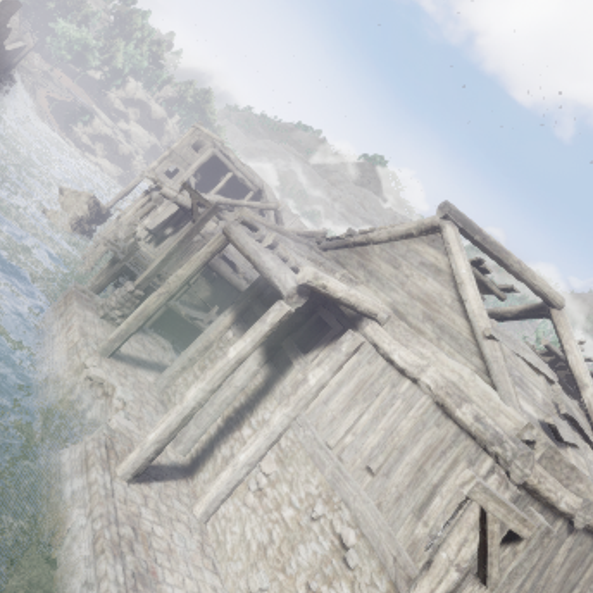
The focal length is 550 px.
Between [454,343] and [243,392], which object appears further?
[243,392]

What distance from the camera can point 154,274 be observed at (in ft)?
59.8

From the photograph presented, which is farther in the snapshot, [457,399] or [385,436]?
[385,436]

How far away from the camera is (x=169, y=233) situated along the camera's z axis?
102 ft

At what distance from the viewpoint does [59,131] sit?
66.7 meters

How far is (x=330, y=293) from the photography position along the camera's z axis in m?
12.0

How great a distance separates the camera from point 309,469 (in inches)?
466

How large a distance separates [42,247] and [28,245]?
111 cm

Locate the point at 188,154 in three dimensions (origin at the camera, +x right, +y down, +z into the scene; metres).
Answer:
(-8.05, -11.05, 41.99)

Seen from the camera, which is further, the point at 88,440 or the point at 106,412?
the point at 106,412

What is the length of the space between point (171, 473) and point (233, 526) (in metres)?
2.04

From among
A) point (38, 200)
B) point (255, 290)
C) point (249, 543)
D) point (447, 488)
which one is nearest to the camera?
point (447, 488)

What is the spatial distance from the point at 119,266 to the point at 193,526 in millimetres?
11950

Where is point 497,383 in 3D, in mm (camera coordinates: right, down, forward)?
(3630, 1499, 9920)

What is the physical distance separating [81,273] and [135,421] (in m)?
14.1

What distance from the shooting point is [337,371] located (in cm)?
1275

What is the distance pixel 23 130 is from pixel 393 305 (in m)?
48.4

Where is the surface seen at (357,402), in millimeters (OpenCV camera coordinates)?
(1343, 2096, 11936)

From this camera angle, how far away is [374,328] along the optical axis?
12.7 m

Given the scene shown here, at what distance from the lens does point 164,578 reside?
10.5 m

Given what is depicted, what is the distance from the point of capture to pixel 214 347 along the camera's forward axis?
1666 cm

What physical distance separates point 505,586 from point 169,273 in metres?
20.3

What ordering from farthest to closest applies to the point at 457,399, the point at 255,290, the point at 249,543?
the point at 255,290 > the point at 249,543 > the point at 457,399
